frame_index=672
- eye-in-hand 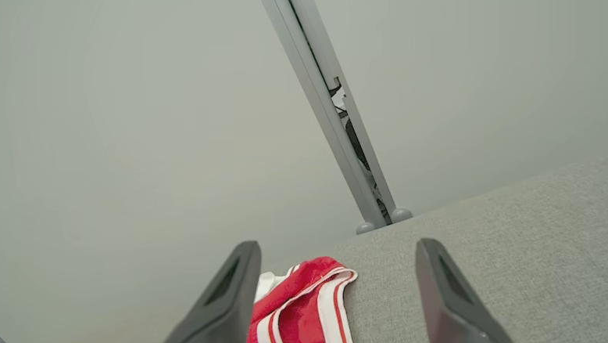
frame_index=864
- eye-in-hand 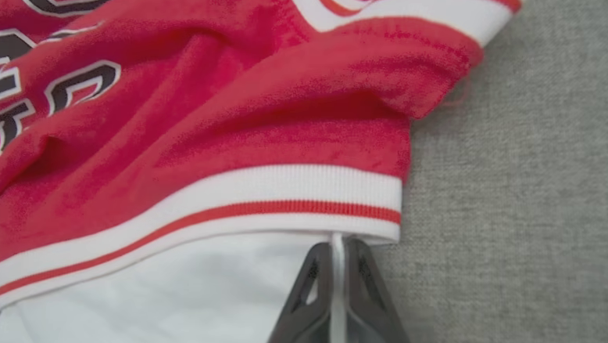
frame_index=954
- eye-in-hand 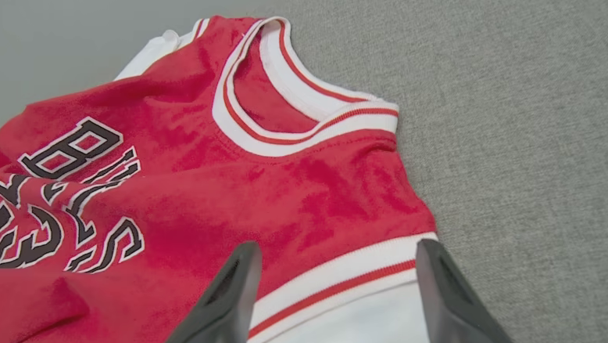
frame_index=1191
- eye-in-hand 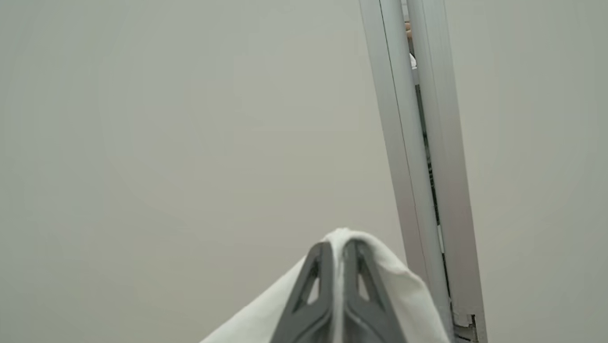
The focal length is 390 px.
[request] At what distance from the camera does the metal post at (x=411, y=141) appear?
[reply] 14.7 inches
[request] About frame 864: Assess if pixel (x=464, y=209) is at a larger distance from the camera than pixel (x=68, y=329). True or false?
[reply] false
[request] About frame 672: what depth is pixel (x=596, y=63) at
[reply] 21.6 inches
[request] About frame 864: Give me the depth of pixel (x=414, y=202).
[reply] 4.0 inches
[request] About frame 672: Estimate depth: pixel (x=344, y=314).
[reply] 10.9 inches
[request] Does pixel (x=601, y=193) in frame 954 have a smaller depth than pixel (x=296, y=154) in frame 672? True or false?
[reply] true
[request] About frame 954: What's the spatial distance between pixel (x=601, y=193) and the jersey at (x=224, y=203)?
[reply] 5.8 inches
